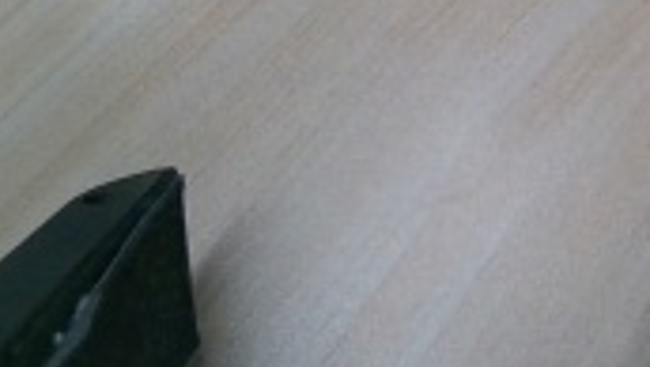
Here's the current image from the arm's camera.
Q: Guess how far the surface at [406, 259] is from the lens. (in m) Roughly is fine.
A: 0.11 m
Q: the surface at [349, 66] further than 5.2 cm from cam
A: Yes
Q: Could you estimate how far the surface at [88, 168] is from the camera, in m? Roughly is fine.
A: 0.12 m
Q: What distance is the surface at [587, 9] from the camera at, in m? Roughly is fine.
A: 0.12 m
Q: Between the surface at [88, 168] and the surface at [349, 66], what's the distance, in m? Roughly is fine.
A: 0.04 m
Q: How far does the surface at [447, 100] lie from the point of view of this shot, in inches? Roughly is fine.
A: 5 in
